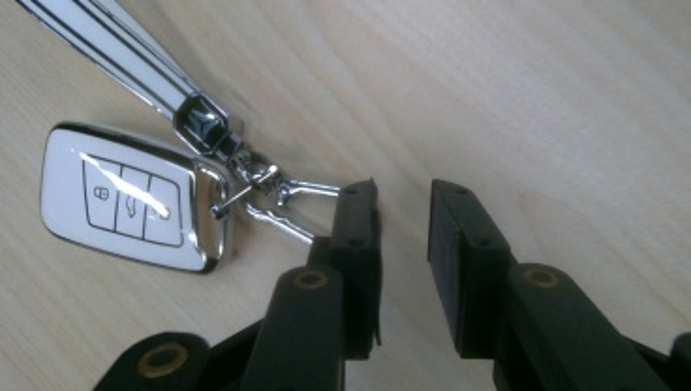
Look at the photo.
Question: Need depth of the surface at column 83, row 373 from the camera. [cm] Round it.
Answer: 16 cm.

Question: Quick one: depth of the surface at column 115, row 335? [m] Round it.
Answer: 0.16 m.

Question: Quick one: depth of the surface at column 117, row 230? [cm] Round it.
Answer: 13 cm.

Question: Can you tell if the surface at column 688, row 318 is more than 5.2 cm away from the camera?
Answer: Yes.

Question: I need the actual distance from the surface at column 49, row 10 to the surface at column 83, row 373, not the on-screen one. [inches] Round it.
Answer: 5 in.

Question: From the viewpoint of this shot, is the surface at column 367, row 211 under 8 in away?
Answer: Yes.

